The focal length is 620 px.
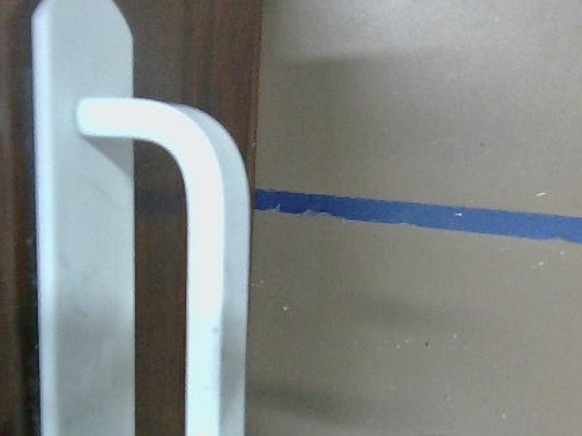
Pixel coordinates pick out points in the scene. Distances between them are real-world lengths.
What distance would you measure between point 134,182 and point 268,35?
0.457 ft

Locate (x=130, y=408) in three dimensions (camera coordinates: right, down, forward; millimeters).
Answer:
(-43, 51, 165)

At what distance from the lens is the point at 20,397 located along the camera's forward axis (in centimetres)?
14.0

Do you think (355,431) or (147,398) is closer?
(147,398)

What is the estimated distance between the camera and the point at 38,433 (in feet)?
0.471

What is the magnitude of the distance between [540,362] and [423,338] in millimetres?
46

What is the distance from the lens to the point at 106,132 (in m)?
0.142

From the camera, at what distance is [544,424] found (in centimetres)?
24.8

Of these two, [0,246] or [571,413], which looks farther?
[571,413]

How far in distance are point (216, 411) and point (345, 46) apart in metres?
0.179

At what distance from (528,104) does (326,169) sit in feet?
0.276

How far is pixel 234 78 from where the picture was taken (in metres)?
0.254

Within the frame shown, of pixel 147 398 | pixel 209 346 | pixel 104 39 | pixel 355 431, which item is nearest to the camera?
pixel 209 346

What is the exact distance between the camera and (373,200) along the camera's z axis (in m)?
0.267

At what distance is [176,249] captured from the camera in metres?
0.203

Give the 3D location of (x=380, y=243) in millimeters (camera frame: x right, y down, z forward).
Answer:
(38, 11, 267)

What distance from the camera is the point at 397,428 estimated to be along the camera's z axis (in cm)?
27.0

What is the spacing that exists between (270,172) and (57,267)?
0.151 m

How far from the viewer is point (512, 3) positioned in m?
0.242

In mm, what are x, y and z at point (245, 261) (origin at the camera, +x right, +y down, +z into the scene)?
(-10, 10, 141)

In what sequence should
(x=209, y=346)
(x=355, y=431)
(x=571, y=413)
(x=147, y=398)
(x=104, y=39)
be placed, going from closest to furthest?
(x=209, y=346)
(x=104, y=39)
(x=147, y=398)
(x=571, y=413)
(x=355, y=431)

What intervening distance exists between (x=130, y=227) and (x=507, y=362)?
0.546ft

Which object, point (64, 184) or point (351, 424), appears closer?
point (64, 184)
